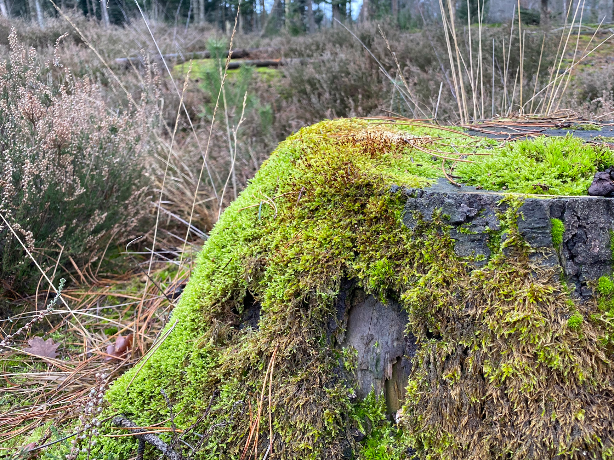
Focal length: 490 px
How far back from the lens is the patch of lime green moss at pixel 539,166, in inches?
14.8 in.
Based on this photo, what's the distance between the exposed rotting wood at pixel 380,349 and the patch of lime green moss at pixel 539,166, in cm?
That's roughly 18.6 cm.
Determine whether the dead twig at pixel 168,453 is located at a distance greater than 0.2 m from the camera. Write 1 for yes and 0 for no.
1
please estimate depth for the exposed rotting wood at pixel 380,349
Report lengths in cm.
Depth: 38.5 cm.
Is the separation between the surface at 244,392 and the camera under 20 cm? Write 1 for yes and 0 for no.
0
